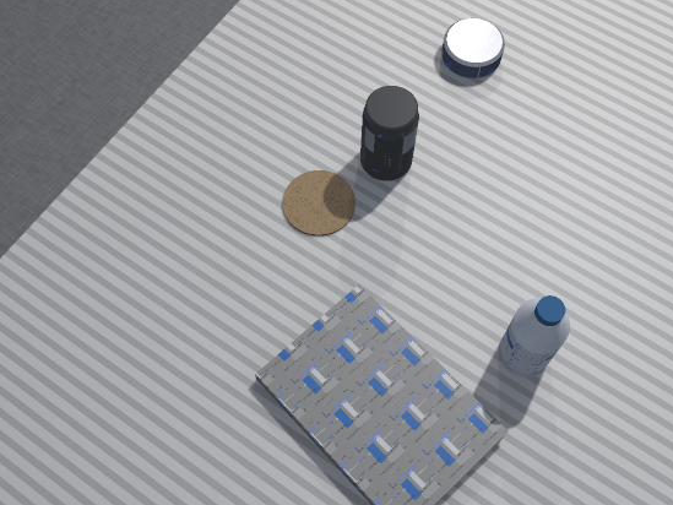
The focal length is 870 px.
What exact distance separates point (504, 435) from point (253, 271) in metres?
0.367

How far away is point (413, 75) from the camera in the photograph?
4.072 ft

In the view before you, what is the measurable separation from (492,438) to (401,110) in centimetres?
40.1

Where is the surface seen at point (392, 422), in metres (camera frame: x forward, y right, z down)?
(1.010, 0.065, 0.195)

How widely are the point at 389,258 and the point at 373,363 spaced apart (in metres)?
0.151

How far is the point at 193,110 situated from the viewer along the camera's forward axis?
1.215 metres

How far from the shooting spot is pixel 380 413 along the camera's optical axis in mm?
1014

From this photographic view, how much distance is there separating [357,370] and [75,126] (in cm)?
126.3

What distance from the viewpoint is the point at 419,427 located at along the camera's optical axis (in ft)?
3.305

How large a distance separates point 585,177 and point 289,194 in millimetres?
394

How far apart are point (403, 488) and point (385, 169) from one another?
402mm

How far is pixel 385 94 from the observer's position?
1073 millimetres

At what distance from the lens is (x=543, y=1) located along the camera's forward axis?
129.7 cm

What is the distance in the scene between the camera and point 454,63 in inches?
48.05

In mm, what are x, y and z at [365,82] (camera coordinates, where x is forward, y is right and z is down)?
(1236, 42, -240)

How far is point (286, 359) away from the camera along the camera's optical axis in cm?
104.0

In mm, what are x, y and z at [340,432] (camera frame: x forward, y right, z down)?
(1004, 4, 206)

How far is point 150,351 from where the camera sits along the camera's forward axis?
1067 millimetres
